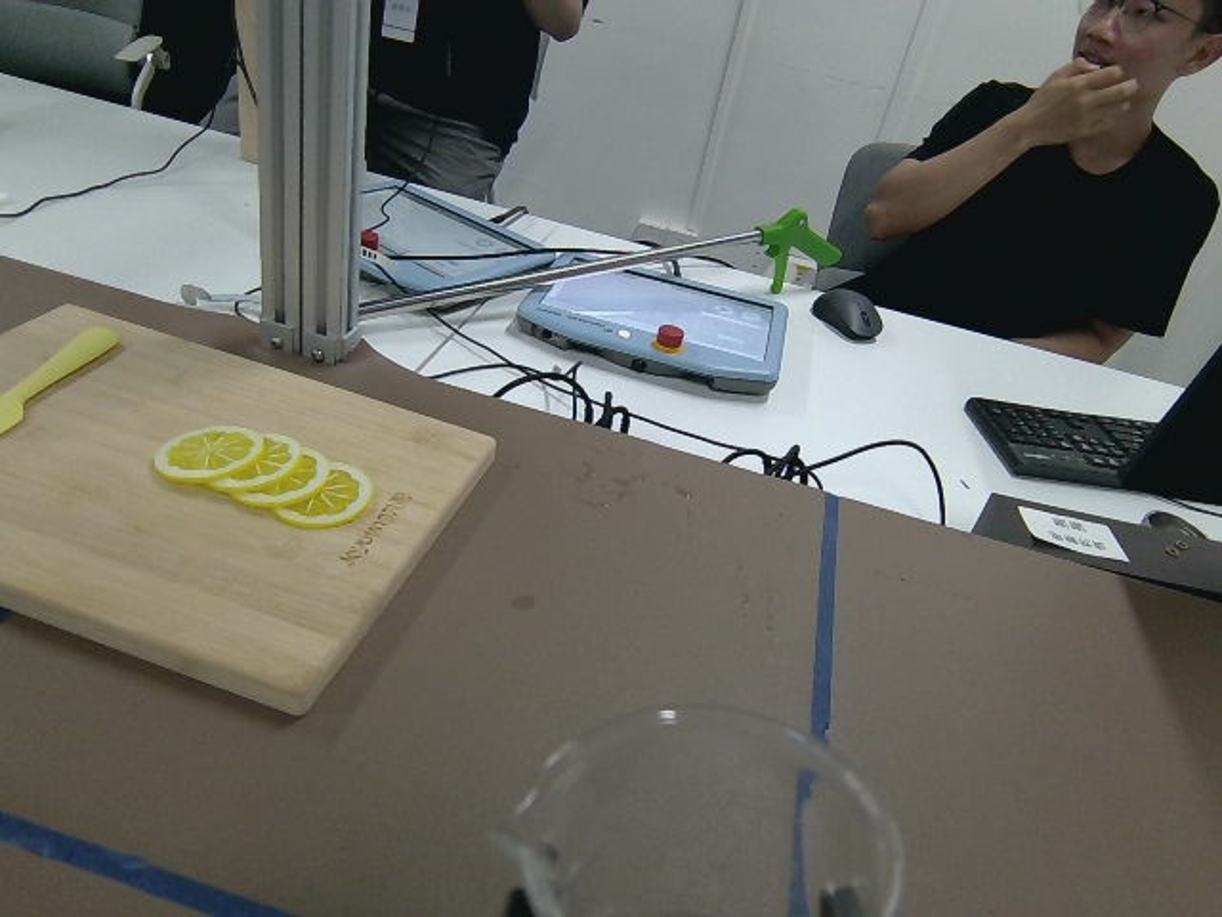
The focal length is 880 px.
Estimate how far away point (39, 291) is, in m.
0.665
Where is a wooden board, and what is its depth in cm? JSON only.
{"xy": [155, 568], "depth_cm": 43.6}
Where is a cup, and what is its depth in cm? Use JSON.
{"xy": [684, 810], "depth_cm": 36.8}
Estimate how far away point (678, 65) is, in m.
2.282
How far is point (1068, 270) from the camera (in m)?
1.406
